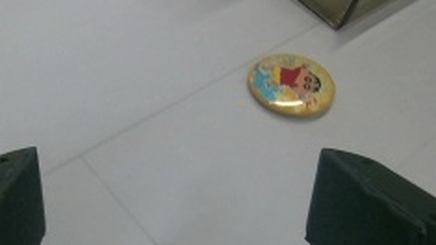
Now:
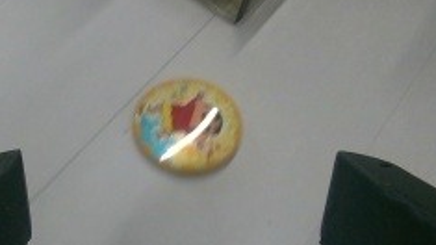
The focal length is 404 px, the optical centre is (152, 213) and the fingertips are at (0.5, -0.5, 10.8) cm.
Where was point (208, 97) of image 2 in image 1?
[311, 68]
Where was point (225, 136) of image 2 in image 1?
[322, 95]
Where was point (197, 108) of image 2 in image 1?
[301, 73]
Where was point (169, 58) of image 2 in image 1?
[281, 42]
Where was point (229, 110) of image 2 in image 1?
[326, 79]
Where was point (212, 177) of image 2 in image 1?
[306, 123]
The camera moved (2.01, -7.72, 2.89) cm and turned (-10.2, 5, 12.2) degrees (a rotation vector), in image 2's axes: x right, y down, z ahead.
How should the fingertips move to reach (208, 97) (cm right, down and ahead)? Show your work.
Match in image 1: (311, 68)
Lens distortion: small
Corrected for the turn = (311, 68) rotated by (10.2, -5, -12.2) degrees = (240, -43)
Parallax in y = -43 - 97 = -140 px
Pixels from centre = -43 - 213 = -256 px
Depth = (focal length * move down - pixels from centre * move ahead) / parallax = (404 * (-7.72) - (-256) * 2.89) / (-140) = (-3118.88 - (-739.84)) / (-140) = -2379.04 / (-140) = 17.0 cm
Right of the camera = (x - centre x) * depth / focal length = (208 - 152) * 17.0 / 404 = 2.4 cm
Down from the camera = (y - centre y) * depth / focal length = (97 - 213) * 17.0 / 404 = -4.9 cm
Offset = (right, down, depth) - fingertips = (2.4, -4.9, 17.0) - (0.5, -0.5, 10.8) = (1.9, -4.4, 6.2) cm
Between the fingers? no
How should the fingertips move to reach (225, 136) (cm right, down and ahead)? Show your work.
Match in image 1: (322, 95)
Lens distortion: small
Corrected for the turn = (322, 95) rotated by (10.2, -5, -12.2) degrees = (256, -15)
Parallax in y = -15 - 136 = -151 px
Pixels from centre = -15 - 213 = -228 px
Depth = (focal length * move down - pixels from centre * move ahead) / parallax = (404 * (-7.72) - (-228) * 2.89) / (-151) = (-3118.88 - (-658.92)) / (-151) = -2459.96 / (-151) = 16.3 cm
Right of the camera = (x - centre x) * depth / focal length = (225 - 152) * 16.3 / 404 = 2.9 cm
Down from the camera = (y - centre y) * depth / focal length = (136 - 213) * 16.3 / 404 = -3.1 cm
Offset = (right, down, depth) - fingertips = (2.9, -3.1, 16.3) - (0.5, -0.5, 10.8) = (2.4, -2.6, 5.5) cm
Between the fingers? no
